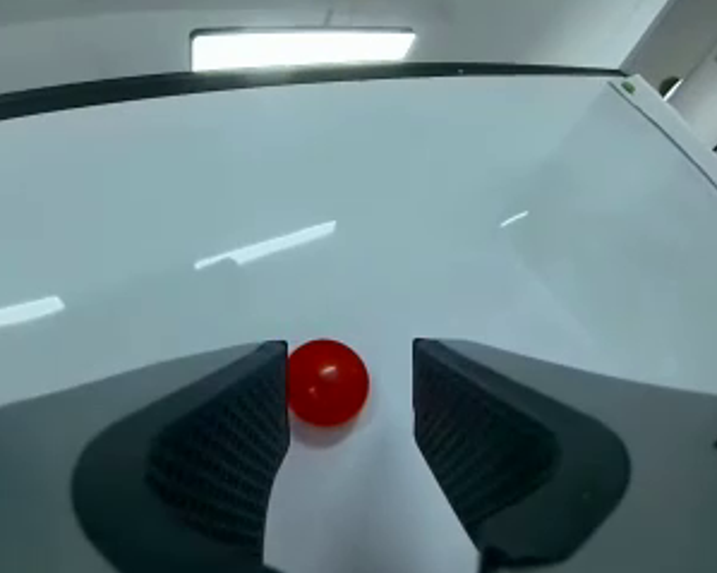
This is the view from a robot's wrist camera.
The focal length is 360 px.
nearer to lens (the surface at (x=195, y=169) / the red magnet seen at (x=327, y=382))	the red magnet seen at (x=327, y=382)
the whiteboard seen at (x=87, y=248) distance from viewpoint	12.4 centimeters
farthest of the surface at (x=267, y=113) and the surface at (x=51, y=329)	the surface at (x=267, y=113)
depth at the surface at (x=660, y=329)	20.5 centimeters
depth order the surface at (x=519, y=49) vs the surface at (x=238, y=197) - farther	the surface at (x=519, y=49)
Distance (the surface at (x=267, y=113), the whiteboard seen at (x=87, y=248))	11.7 centimeters
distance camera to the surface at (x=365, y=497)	12.3 centimeters
